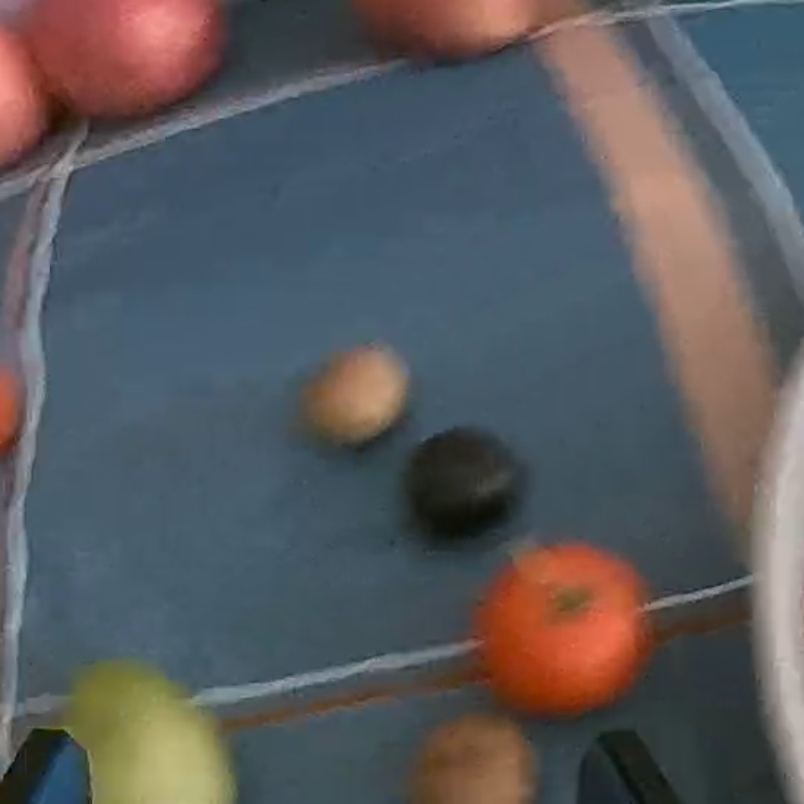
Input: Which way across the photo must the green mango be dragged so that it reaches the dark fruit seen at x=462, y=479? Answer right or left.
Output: right
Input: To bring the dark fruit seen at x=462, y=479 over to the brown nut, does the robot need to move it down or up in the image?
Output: down
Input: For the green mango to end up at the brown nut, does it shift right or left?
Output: right
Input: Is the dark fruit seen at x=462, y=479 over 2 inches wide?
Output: No.
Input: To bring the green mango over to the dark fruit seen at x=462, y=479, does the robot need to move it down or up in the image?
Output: up
